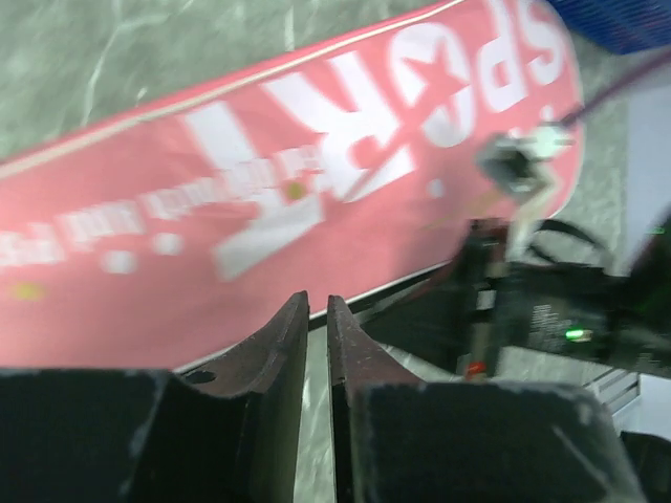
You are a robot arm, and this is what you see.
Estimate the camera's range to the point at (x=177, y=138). 0.246 m
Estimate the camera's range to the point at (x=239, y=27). 0.266 m
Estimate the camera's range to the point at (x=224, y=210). 0.265 m
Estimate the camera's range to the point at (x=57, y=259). 0.213 m
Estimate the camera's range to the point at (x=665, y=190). 0.621 m
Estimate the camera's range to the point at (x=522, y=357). 0.481 m
